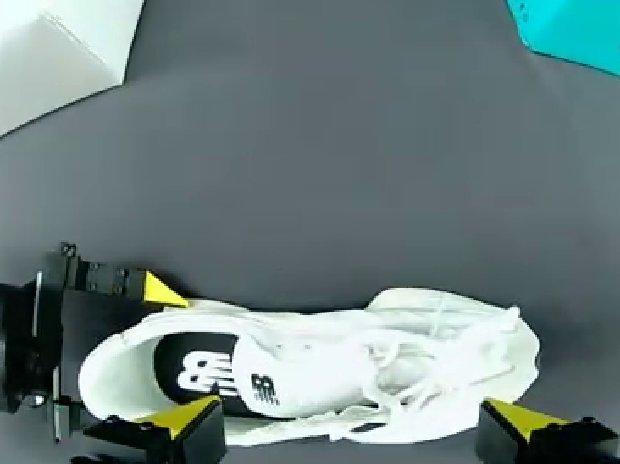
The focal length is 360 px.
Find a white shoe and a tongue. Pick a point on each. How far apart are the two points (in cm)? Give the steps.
White shoe: at (400, 370), depth ≈ 19.7 cm
Tongue: at (317, 381), depth ≈ 18.9 cm
Difference across the image ≈ 4.7 cm
Depth difference = 19.7 − 18.9 = 0.8 cm
Distance = √(difference across the image² + depth difference²) = √(4.7² + 0.8²) = 4.8 cm
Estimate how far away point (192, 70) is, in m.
0.260
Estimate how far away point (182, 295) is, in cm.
25.9
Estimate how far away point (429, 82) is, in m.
0.267
